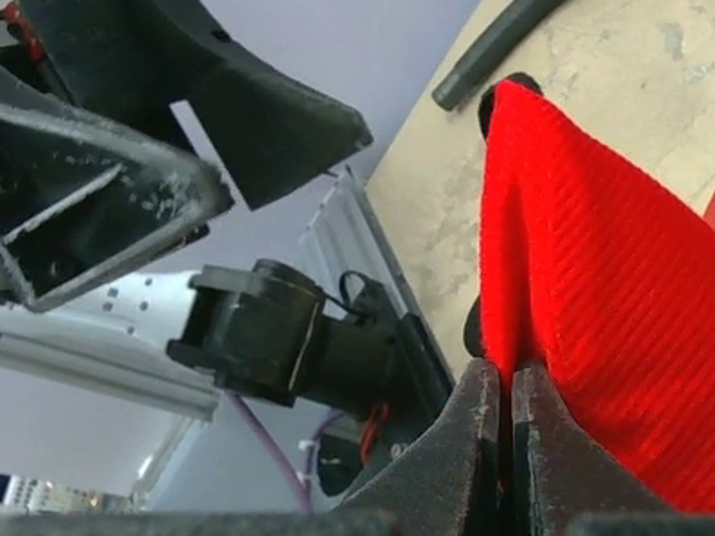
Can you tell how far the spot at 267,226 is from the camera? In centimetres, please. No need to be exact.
Somewhere near 84 centimetres.
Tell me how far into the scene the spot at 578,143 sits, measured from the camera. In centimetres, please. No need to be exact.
About 13 centimetres.
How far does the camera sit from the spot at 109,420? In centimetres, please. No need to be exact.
Somewhere near 109 centimetres.
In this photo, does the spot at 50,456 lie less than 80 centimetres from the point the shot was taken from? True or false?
false
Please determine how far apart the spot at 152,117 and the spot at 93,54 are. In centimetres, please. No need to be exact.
It's about 3 centimetres.
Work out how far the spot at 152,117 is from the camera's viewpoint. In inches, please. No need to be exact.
12 inches, roughly.
